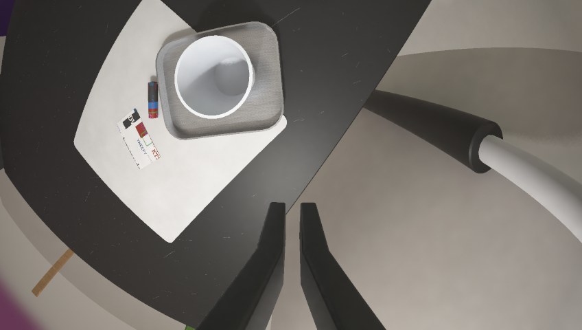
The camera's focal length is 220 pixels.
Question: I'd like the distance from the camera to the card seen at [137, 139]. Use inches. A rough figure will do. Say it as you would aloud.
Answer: Eleven inches.

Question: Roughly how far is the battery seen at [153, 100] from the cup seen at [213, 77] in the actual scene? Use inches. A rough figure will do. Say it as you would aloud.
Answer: Four inches.

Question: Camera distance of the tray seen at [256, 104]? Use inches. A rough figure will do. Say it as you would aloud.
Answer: Eleven inches.

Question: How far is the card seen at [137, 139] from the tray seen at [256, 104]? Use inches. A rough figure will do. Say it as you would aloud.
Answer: Eight inches.

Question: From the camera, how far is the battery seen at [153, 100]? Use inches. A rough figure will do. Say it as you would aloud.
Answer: Ten inches.

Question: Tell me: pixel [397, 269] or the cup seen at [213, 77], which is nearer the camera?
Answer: The cup seen at [213, 77].

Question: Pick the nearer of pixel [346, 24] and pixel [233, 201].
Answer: Pixel [346, 24].

